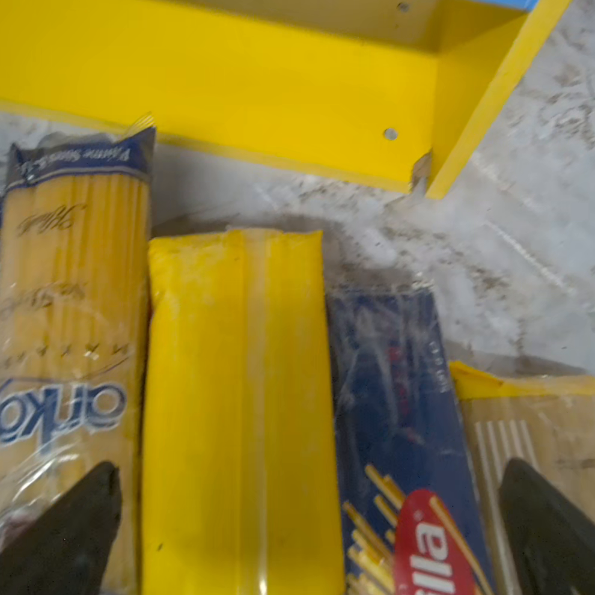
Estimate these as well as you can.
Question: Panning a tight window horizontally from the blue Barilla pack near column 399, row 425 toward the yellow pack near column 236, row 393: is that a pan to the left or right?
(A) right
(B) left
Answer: (B) left

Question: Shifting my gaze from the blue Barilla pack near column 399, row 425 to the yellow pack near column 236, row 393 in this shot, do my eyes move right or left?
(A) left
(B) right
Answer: (A) left

